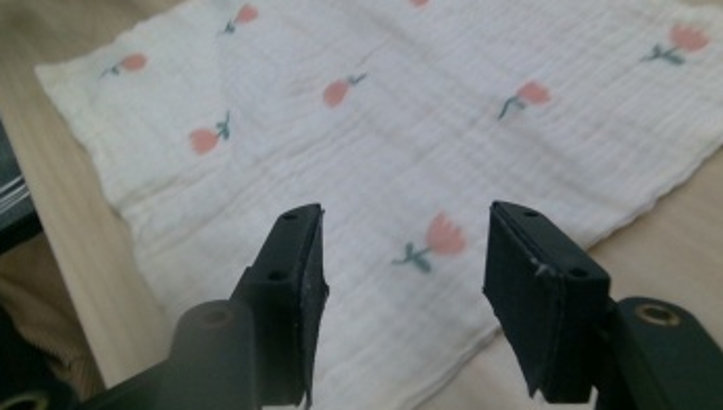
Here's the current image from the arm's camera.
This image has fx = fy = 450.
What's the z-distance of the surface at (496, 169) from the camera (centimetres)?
18.4 centimetres.
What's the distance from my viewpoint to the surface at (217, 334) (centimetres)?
6.4 centimetres.
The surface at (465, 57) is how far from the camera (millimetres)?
225 millimetres.
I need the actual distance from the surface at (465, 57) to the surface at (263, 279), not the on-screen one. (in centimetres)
18.7 centimetres.
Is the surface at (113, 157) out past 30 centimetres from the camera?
Nope.
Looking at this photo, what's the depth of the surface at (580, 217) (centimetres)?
16.6 centimetres.
